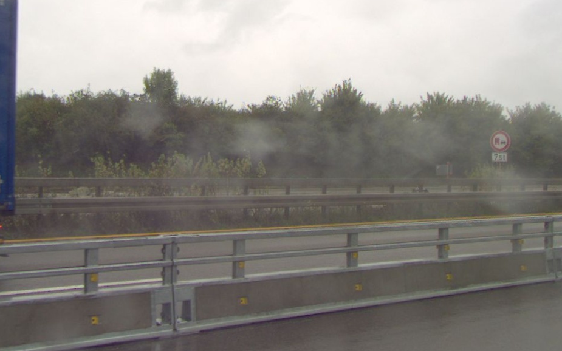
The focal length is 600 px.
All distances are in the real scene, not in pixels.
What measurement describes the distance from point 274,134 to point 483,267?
38.9 m

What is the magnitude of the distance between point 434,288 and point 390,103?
5255 centimetres

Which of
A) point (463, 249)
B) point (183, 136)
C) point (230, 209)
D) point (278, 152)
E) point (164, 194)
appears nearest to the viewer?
point (463, 249)

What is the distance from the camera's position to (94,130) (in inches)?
320

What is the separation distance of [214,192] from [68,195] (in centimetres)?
639

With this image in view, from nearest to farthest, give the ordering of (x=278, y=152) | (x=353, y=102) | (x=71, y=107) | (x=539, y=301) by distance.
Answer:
(x=71, y=107) < (x=539, y=301) < (x=278, y=152) < (x=353, y=102)

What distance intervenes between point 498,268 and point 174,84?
3805 centimetres

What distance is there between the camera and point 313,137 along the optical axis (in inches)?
1927

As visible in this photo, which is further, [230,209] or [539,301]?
[230,209]

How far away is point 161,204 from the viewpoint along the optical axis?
13270 mm

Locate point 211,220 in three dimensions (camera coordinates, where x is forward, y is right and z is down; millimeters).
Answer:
(14436, -1707, 1043)

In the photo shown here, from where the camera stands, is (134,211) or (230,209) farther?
(230,209)

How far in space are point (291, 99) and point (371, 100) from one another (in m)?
8.55

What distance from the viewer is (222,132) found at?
44079 millimetres

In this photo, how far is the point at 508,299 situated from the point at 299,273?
11.9ft

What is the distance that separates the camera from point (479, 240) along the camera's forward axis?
866 cm

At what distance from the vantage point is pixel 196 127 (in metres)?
42.8

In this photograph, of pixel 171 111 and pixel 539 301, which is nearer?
pixel 539 301

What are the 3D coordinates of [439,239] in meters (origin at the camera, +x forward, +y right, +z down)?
(7.68, 1.87, 0.74)

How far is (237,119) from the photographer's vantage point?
45865 mm

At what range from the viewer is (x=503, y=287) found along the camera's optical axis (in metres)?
8.51

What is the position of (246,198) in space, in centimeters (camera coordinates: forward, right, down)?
(1491, -88, 55)

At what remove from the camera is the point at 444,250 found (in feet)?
24.7
